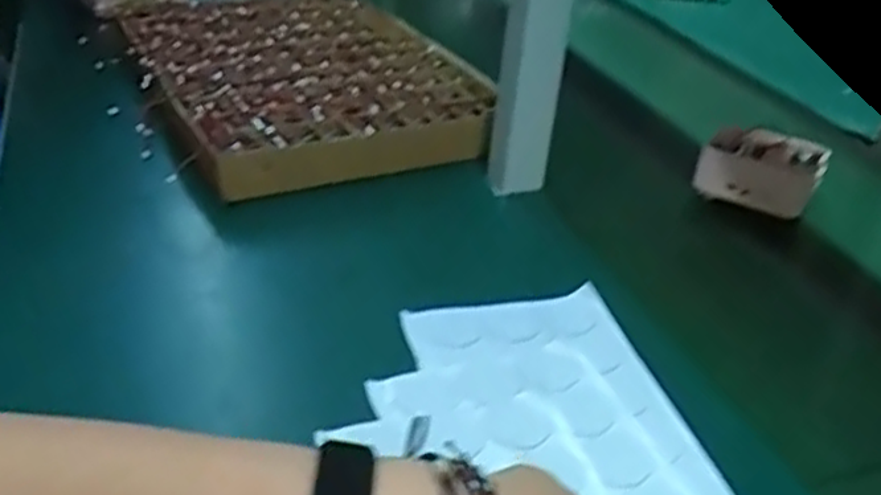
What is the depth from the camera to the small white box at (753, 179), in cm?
79.7
